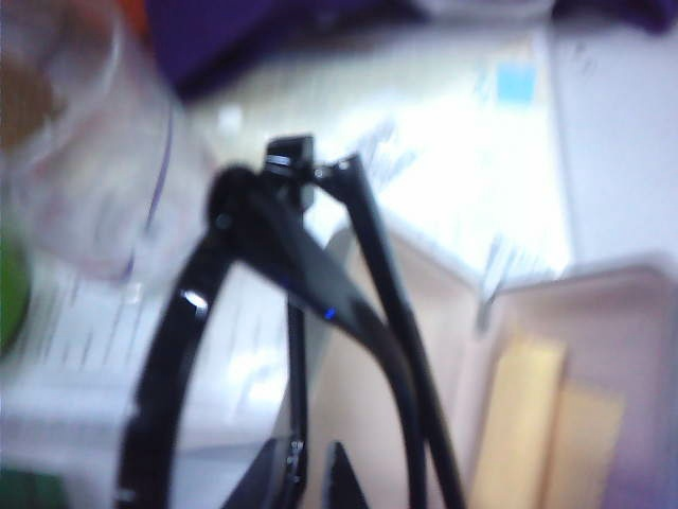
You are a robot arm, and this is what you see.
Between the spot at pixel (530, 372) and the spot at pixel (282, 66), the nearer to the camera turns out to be the spot at pixel (530, 372).
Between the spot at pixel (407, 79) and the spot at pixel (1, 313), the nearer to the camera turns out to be the spot at pixel (1, 313).
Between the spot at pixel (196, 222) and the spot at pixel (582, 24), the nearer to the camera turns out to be the spot at pixel (196, 222).
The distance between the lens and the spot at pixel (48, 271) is 0.225m.
